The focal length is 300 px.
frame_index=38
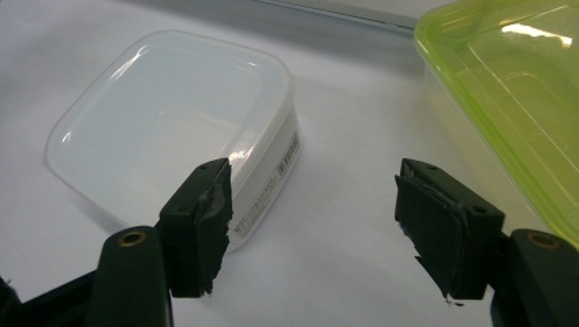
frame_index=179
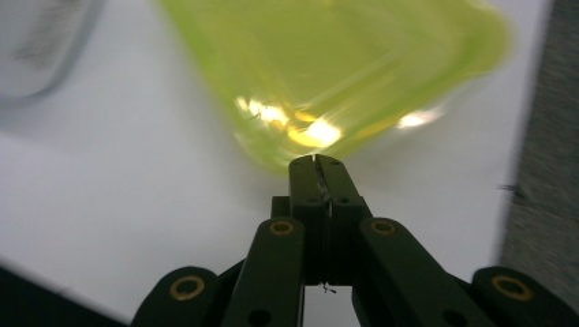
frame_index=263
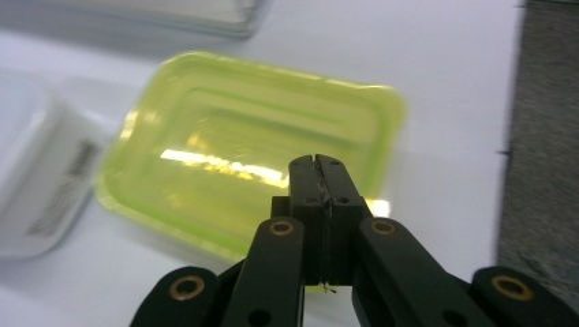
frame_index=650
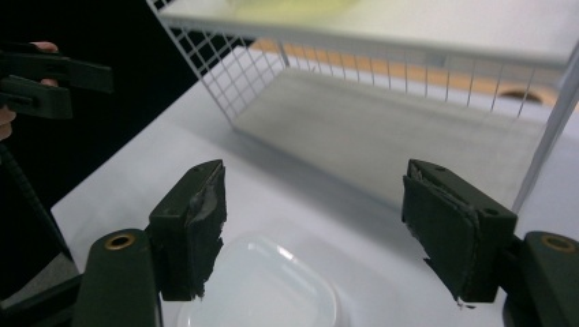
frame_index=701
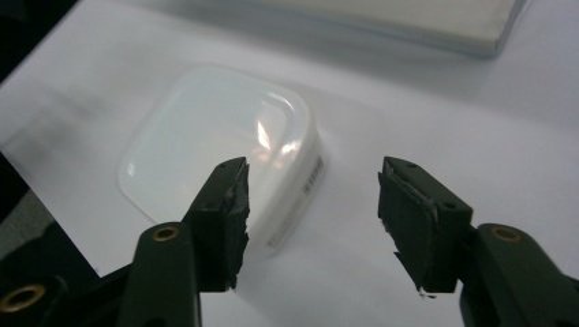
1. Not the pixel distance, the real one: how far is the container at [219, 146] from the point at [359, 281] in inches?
Approx. 5 inches
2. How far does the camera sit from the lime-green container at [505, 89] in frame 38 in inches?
Approx. 8 inches
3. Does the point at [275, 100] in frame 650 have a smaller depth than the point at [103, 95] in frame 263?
No
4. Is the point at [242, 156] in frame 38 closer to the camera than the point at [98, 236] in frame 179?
Yes
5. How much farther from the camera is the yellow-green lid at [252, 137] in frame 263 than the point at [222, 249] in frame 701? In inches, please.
5 inches
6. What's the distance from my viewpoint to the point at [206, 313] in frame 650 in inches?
Approx. 10 inches
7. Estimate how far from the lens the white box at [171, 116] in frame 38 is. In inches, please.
Approx. 6 inches
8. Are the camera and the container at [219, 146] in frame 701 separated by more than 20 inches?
No
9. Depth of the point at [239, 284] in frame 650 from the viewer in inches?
Approx. 10 inches
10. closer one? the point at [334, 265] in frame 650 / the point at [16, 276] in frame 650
The point at [334, 265] in frame 650
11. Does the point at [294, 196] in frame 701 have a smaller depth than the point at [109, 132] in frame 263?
Yes
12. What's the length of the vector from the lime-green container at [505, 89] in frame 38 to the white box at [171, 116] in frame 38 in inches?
Approx. 8 inches
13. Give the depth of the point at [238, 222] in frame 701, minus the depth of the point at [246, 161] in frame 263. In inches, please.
-5 inches
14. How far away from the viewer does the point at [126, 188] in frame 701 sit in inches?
Approx. 8 inches
